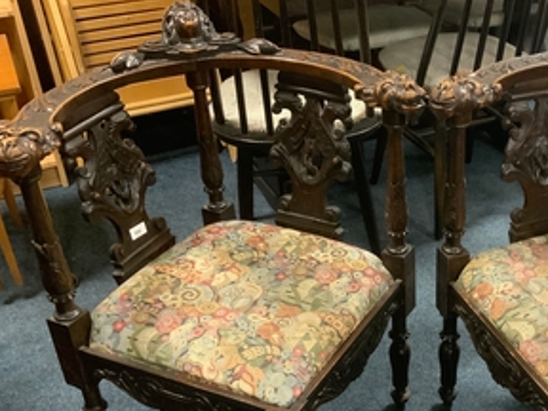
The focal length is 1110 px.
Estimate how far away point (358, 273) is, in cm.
218.9
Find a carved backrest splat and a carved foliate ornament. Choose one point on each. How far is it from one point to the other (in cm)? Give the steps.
Carved backrest splat: pixel (117, 189), depth ~ 211.9 cm
Carved foliate ornament: pixel (187, 40), depth ~ 216.0 cm
Gap across the image ~ 31.8 cm
Depth gap = 216.0 - 211.9 = 4.1 cm
Total distance = sqrt(gap across the image**2 + depth gap**2) = sqrt(31.8**2 + 4.1**2) = 32.1 cm
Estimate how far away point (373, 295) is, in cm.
217.2
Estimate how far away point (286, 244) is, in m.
2.25
